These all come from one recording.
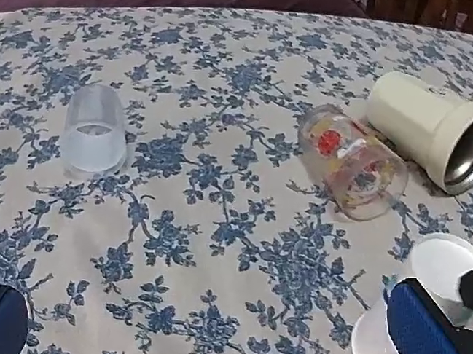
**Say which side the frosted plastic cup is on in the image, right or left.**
left

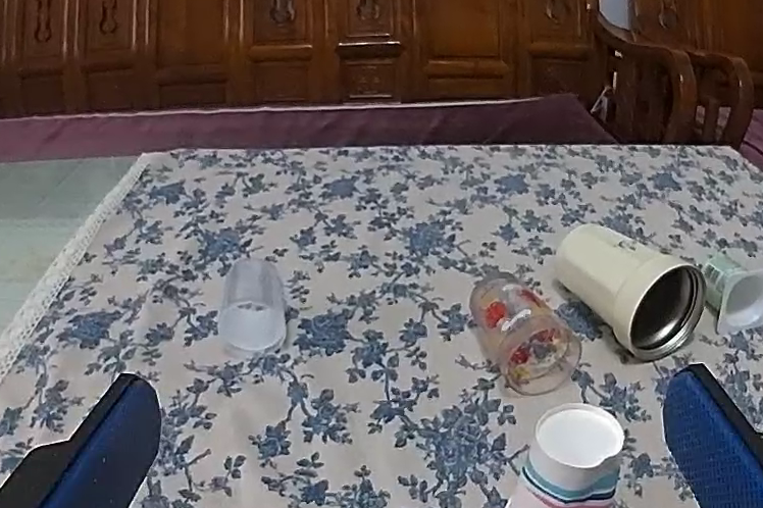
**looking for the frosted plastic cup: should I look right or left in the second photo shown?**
left

